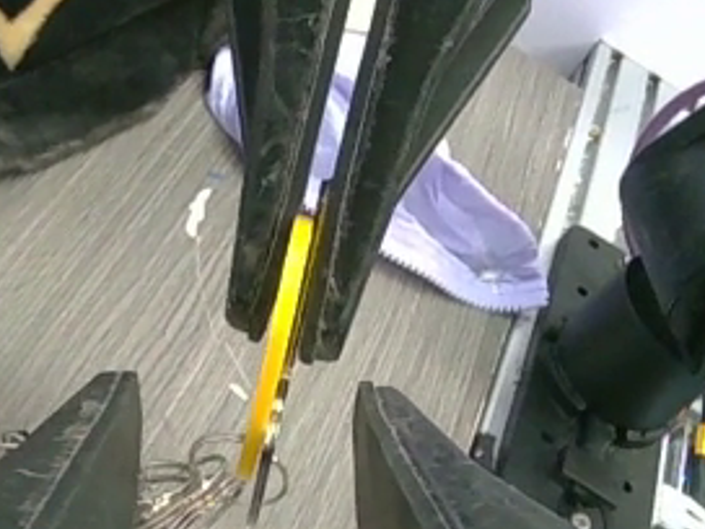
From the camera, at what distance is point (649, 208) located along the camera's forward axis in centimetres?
40.0

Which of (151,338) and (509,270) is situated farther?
(509,270)

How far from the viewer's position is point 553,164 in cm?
59.5

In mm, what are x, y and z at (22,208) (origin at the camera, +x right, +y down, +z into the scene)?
(-134, -23, 402)

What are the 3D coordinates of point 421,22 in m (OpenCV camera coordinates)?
(0.008, -0.029, 0.124)

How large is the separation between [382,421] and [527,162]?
1.569ft

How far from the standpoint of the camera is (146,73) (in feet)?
1.52

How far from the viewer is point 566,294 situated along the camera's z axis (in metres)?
0.51

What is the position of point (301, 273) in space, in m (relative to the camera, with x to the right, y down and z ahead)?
(-0.007, 0.001, 0.136)

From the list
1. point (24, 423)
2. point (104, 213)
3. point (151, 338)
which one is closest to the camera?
point (24, 423)

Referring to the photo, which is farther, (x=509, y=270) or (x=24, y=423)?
(x=509, y=270)

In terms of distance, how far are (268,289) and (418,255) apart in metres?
0.34

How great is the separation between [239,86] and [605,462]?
33.1 centimetres

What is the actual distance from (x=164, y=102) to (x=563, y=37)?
350mm

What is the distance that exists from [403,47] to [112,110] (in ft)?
1.14

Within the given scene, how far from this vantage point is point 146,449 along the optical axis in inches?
14.19

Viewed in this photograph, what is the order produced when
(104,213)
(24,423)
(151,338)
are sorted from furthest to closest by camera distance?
(104,213), (151,338), (24,423)

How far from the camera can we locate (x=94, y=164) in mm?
434

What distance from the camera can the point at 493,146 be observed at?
0.58m

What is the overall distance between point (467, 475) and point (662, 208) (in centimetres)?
31.0

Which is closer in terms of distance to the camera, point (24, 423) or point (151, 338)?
point (24, 423)

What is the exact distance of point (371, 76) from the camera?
0.13 m

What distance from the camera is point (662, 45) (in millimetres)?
709
